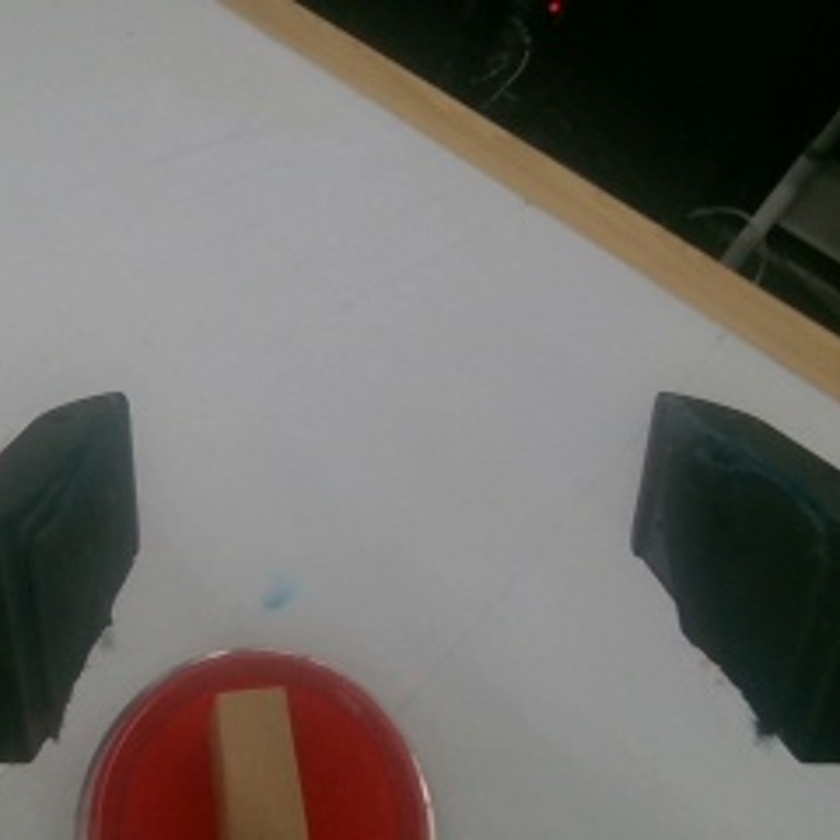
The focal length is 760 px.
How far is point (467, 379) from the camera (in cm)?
30.1
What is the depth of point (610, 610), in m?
0.243
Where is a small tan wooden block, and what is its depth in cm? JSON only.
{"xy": [260, 792], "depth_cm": 14.8}
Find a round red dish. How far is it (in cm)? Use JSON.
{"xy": [145, 796], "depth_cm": 16.5}
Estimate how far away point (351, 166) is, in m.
0.391
